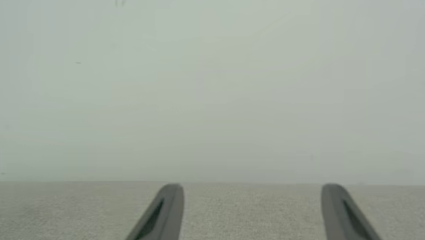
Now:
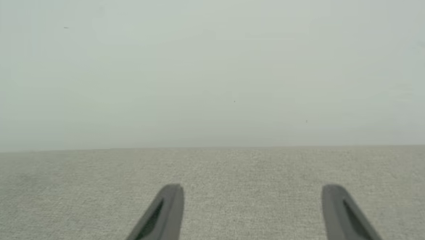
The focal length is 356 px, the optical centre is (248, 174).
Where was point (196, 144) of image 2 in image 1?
[202, 177]
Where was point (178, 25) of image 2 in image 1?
[187, 62]
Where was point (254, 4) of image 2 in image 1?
[261, 44]
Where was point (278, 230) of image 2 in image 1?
out of view
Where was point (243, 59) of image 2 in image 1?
[249, 96]
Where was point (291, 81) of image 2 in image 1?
[297, 118]
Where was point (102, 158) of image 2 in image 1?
[106, 191]
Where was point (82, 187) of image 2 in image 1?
[83, 221]
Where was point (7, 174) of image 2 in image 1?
[11, 206]
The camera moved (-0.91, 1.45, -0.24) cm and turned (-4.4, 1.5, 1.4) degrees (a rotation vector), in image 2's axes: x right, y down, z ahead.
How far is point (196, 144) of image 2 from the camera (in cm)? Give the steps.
Same point in image 1: (202, 177)
Lens distortion: small
Without the rotation = (202, 177) rotated by (4.4, -1.5, -1.4) degrees = (192, 151)
Shift in y = 151 - 144 = 7 px, too small to triangulate
Estimated depth ~ 70.7 cm
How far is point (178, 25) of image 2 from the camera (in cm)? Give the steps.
Same point in image 1: (187, 62)
Lens distortion: small
Without the rotation = (187, 62) rotated by (4.4, -1.5, -1.4) degrees = (172, 32)
Shift in y = 32 - 25 = 7 px, too small to triangulate
Estimated depth ~ 59.1 cm
